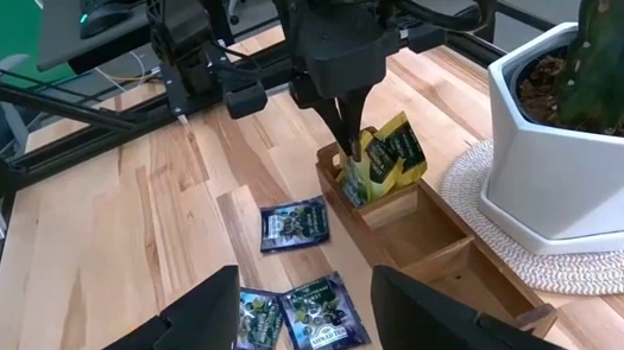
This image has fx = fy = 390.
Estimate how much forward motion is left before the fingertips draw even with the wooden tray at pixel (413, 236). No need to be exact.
about 25 centimetres

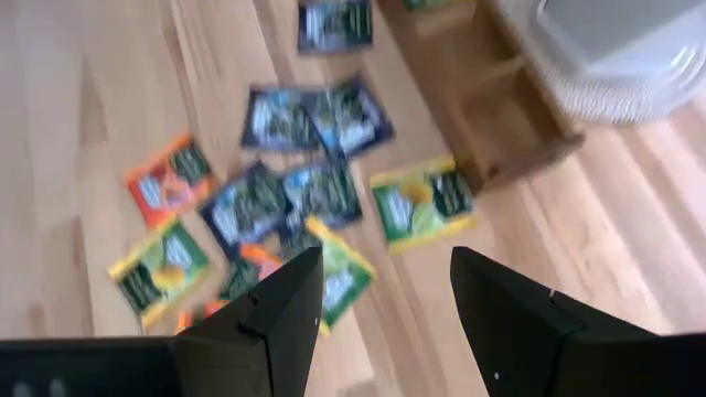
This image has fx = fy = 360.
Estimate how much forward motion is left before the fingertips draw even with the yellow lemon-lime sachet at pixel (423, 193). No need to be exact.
about 19 centimetres

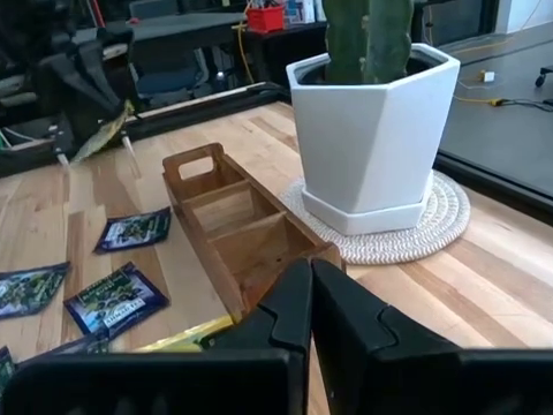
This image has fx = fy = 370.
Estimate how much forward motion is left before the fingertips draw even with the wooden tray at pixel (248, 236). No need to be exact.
about 18 centimetres

